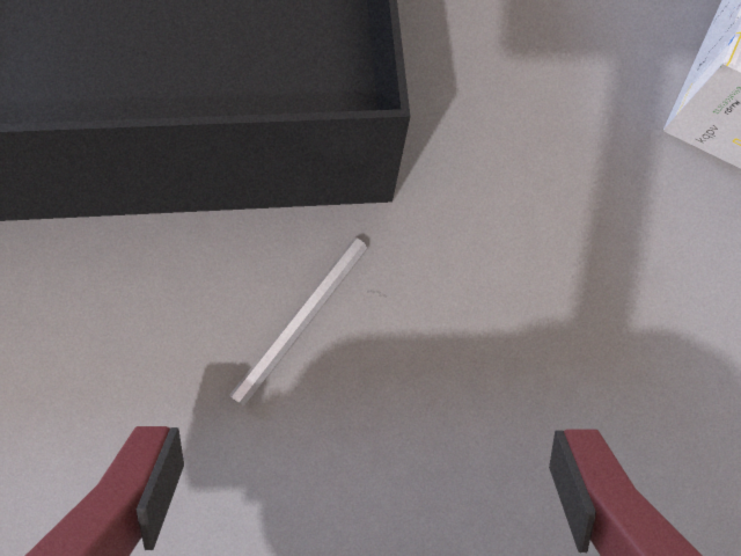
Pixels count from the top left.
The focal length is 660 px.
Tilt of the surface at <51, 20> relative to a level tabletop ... 0 degrees
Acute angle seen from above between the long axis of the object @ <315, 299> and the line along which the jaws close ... 55 degrees
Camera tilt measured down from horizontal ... 71 degrees
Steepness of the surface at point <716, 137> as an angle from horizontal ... 90 degrees
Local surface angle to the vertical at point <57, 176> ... 0 degrees
